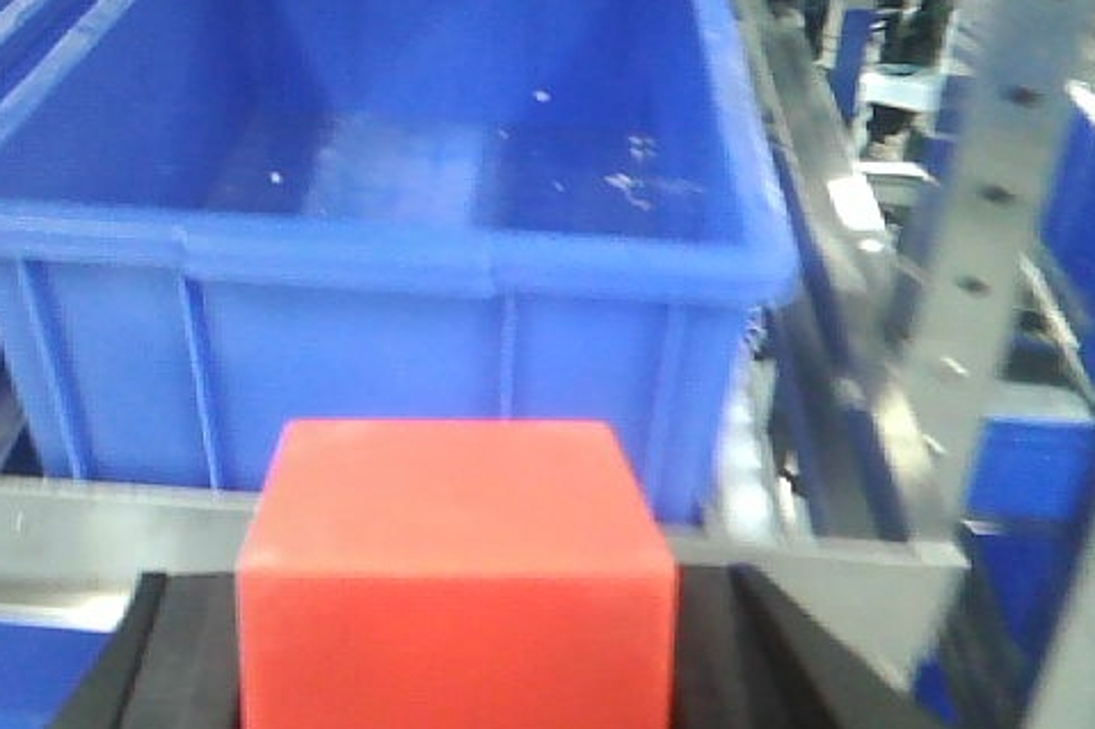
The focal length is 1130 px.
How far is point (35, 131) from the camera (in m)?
0.549
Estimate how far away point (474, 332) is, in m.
0.483
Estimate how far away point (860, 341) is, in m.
0.682
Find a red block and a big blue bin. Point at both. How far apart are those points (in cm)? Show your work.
Red block: at (458, 583), depth ≈ 8.5 cm
Big blue bin: at (366, 154), depth ≈ 86.3 cm
Difference across the image ≈ 17.0 cm
Depth difference = 86.3 - 8.5 = 77.8 cm
Total distance = √(difference across the image² + depth difference²) = √(17.0² + 77.8²) = 79.6 cm
